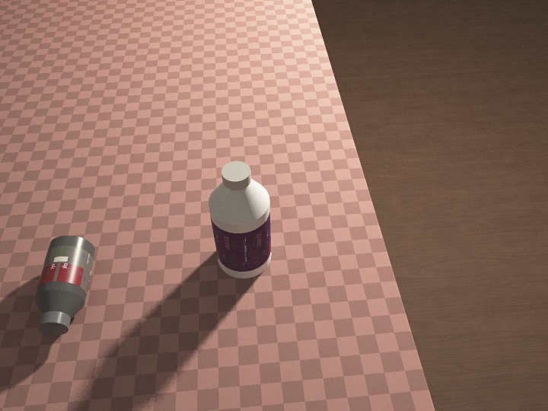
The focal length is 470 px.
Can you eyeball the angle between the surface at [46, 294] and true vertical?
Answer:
about 56 deg
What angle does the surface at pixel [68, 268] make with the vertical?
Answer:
about 64 deg
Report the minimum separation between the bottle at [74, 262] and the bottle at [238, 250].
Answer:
about 15 centimetres
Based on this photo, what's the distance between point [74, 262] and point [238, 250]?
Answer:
about 19 centimetres
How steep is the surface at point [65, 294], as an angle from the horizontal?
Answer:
about 45 deg
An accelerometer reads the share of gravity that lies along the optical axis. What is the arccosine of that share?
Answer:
about 41 deg
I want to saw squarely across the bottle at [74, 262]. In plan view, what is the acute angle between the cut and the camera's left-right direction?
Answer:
about 4 deg
